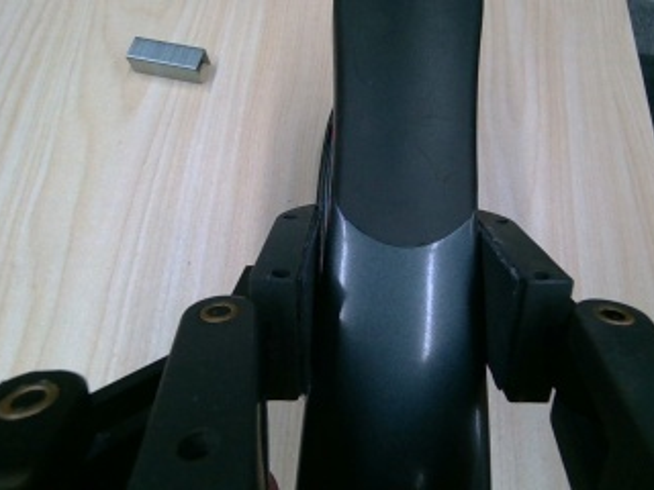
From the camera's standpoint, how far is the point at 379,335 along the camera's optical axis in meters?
0.089

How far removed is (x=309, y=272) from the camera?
9.1 cm

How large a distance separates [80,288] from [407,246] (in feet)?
0.475

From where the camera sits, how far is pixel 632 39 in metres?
0.211

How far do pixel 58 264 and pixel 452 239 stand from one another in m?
0.163

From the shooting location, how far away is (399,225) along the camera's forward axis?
9.4 cm

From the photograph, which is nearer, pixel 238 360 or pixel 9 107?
pixel 238 360

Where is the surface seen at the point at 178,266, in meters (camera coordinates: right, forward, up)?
(-0.058, 0.182, -0.009)

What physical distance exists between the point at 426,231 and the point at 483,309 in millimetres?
21

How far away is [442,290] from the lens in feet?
0.295

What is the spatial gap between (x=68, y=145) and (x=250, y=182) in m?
0.084

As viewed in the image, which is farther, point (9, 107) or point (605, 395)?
point (9, 107)

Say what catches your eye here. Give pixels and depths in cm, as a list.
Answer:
- stapler [405,154]: 9.6 cm

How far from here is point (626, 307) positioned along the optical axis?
7.1 centimetres

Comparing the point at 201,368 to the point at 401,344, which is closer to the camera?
the point at 201,368

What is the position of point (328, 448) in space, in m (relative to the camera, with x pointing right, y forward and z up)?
(0.000, 0.089, -0.041)

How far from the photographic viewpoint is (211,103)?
0.209 metres

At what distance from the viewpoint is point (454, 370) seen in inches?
3.43
